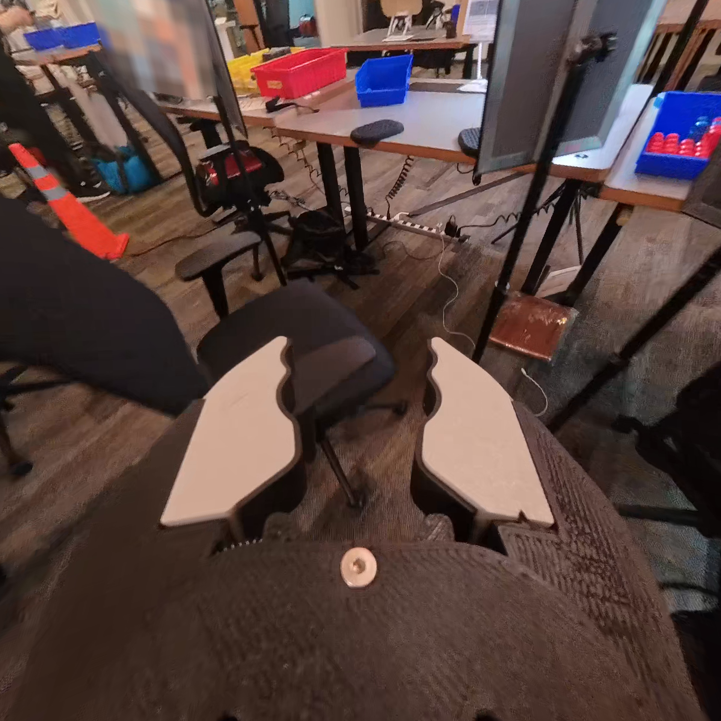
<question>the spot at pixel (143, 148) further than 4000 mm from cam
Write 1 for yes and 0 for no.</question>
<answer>0</answer>
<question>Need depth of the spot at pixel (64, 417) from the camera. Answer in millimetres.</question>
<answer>1413 mm.</answer>
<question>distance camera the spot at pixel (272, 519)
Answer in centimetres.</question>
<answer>6.2 cm.</answer>
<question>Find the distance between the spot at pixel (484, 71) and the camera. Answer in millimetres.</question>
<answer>2790 mm.</answer>
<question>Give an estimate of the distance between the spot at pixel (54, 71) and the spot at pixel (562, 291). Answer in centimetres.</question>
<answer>465.8 cm.</answer>
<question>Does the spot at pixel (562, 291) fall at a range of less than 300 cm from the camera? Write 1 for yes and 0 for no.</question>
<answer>1</answer>
